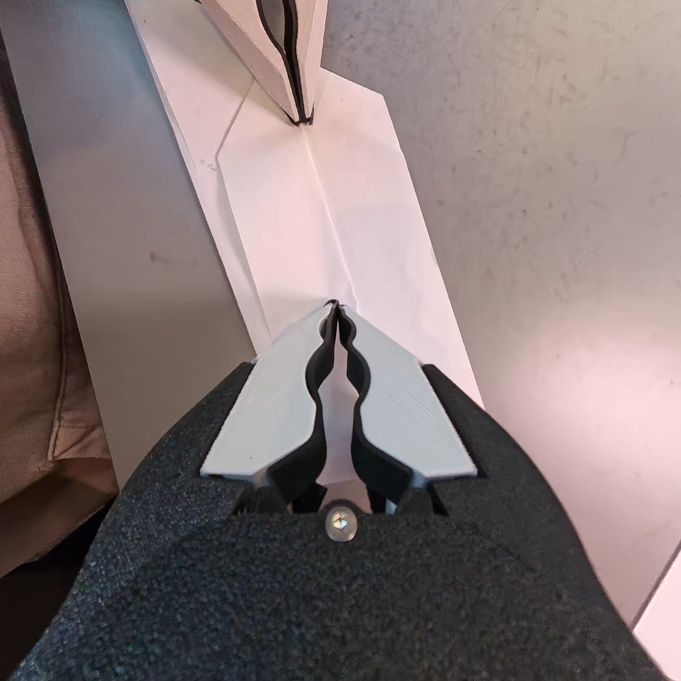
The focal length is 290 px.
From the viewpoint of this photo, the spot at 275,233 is 6.0 in away.
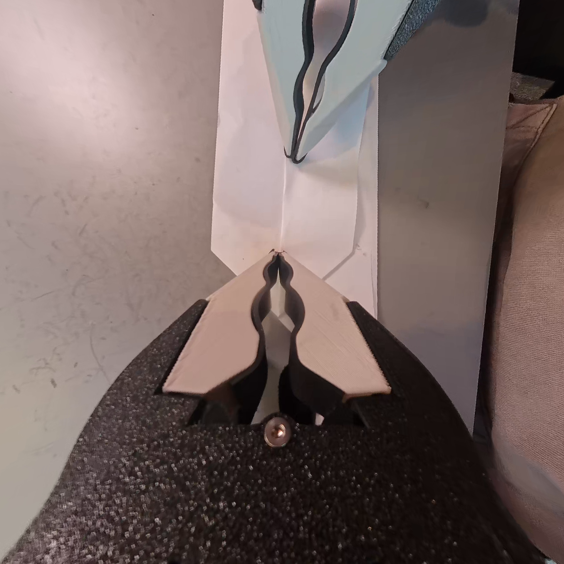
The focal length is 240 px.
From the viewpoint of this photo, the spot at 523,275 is 5.6 in away.
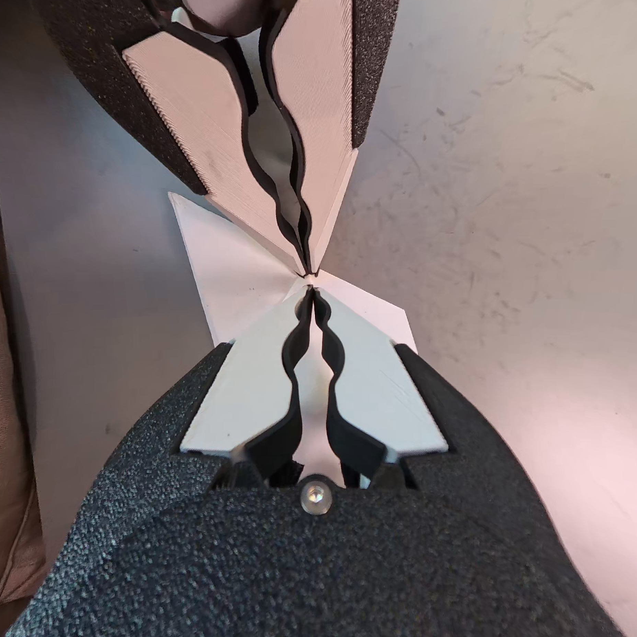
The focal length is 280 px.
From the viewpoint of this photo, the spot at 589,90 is 6.0 in away.
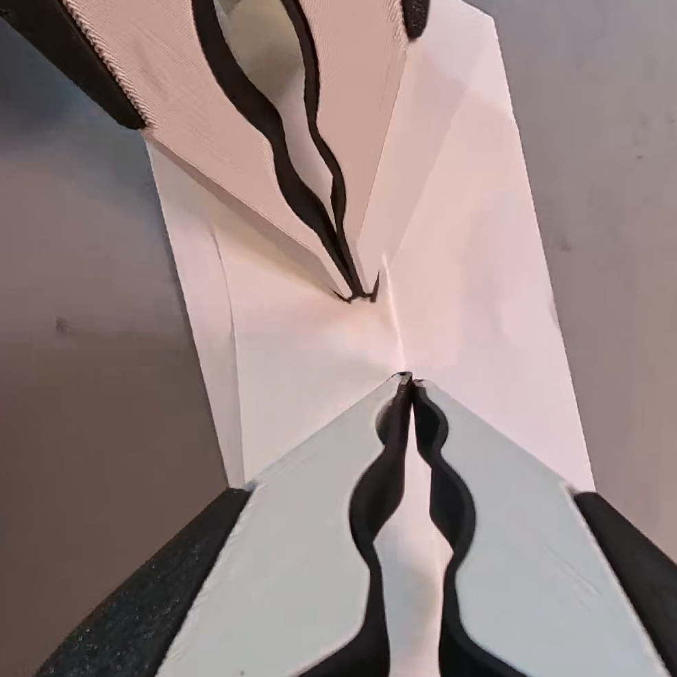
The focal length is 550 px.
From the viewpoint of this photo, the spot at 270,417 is 6.8 in away.
